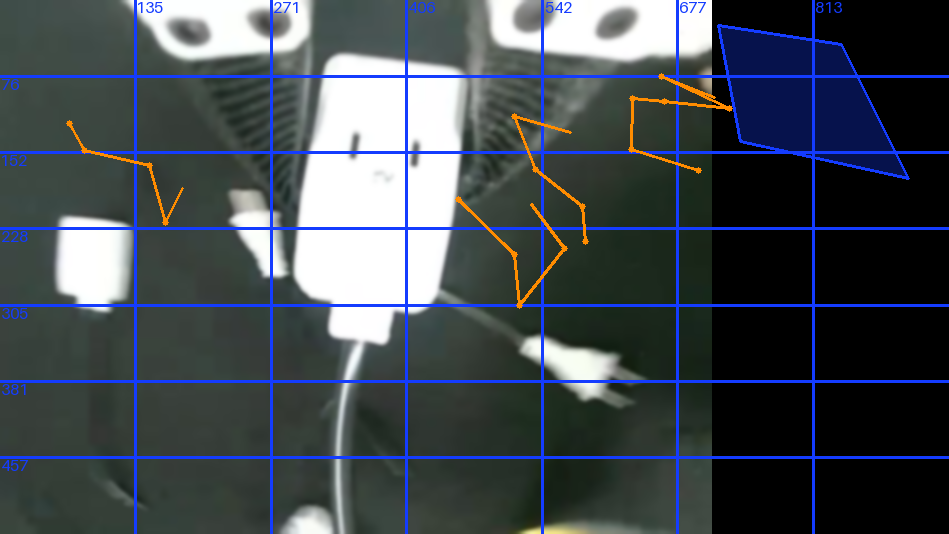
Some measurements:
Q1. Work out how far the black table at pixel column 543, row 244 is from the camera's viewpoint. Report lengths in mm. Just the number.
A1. 270

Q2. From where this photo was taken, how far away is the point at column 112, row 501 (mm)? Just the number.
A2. 316

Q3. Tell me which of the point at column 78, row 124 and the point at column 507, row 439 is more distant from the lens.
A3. point at column 78, row 124

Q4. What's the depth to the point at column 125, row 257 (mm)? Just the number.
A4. 329

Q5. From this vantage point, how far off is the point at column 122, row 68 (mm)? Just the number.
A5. 347

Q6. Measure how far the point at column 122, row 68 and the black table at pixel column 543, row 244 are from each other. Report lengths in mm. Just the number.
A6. 299

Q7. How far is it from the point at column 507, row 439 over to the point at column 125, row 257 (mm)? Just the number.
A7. 258

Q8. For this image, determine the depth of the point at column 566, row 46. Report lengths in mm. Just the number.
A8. 75

